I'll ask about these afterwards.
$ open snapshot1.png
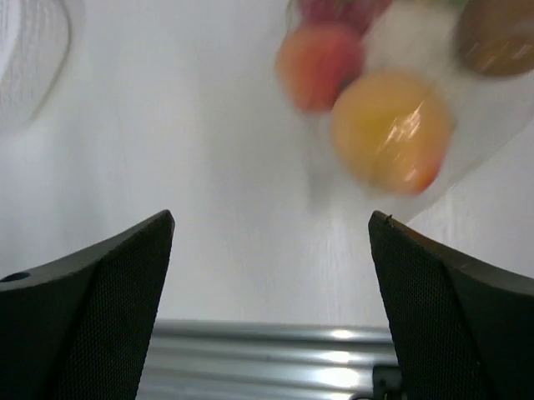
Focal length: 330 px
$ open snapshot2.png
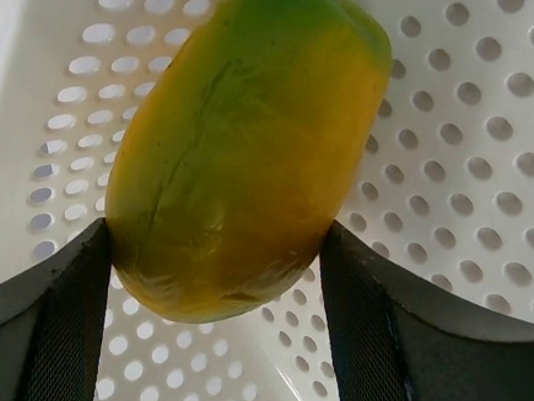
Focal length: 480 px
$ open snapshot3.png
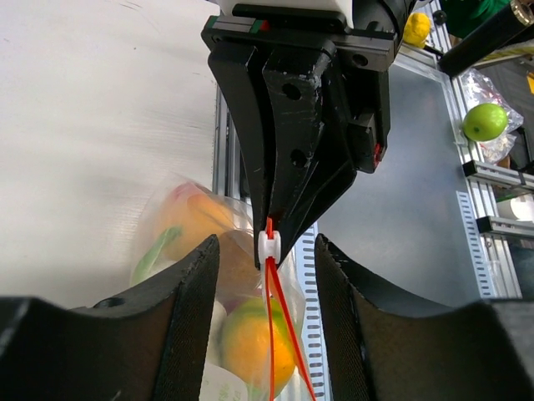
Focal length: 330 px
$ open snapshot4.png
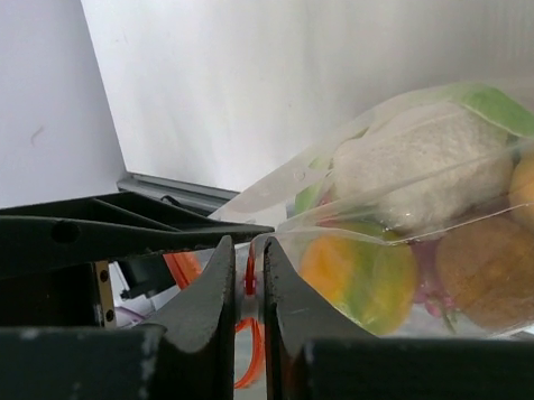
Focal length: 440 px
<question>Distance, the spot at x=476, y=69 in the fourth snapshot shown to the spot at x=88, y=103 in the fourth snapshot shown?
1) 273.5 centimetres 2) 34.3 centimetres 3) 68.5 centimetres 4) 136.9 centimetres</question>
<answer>3) 68.5 centimetres</answer>
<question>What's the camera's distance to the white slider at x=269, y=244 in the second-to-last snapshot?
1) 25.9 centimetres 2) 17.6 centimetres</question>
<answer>2) 17.6 centimetres</answer>
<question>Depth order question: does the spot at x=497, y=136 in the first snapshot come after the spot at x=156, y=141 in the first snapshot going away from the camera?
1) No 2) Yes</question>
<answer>1) No</answer>
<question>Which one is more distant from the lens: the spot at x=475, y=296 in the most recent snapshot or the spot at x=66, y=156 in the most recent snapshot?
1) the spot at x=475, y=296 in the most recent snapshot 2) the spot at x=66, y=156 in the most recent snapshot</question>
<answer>2) the spot at x=66, y=156 in the most recent snapshot</answer>
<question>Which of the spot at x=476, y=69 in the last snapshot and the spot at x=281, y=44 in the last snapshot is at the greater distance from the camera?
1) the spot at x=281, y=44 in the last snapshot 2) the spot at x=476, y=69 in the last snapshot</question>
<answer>1) the spot at x=281, y=44 in the last snapshot</answer>
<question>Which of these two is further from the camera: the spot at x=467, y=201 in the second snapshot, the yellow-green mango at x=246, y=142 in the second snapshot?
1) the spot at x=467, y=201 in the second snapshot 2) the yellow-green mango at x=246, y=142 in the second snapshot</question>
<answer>1) the spot at x=467, y=201 in the second snapshot</answer>
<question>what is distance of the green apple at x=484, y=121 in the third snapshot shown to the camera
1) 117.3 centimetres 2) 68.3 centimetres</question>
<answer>2) 68.3 centimetres</answer>
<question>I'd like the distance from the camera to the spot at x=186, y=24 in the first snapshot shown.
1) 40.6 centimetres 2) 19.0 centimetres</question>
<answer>1) 40.6 centimetres</answer>
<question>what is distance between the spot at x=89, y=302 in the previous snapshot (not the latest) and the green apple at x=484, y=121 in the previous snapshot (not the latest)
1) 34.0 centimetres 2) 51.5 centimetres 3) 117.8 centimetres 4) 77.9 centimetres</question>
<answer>4) 77.9 centimetres</answer>
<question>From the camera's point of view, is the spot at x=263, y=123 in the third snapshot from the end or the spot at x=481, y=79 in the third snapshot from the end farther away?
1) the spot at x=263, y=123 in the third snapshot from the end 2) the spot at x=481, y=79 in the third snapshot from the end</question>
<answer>2) the spot at x=481, y=79 in the third snapshot from the end</answer>
